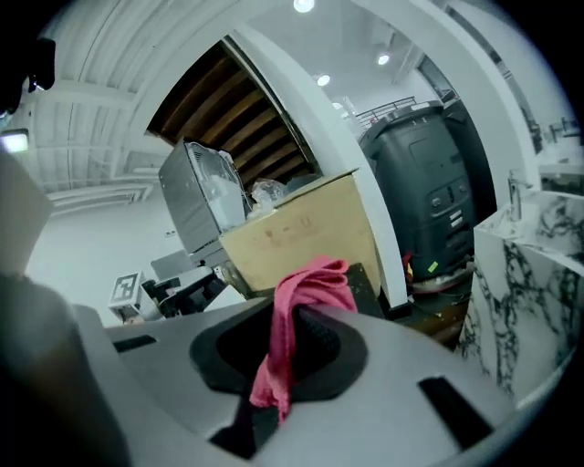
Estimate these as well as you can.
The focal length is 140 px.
What's nearer the camera in this picture, pixel (x=186, y=121) or the cloth seen at (x=307, y=286)?
(a) the cloth seen at (x=307, y=286)
(b) pixel (x=186, y=121)
a
What distance is there between the cloth seen at (x=307, y=286) and pixel (x=348, y=212)?
(a) 31.1 cm
(b) 18.1 cm
(c) 53.6 cm
(d) 92.4 cm
a
depth from camera for pixel (x=396, y=130)
(a) 14.6 cm
(b) 26.1 cm
(c) 8.2 cm
(d) 46.7 cm
d
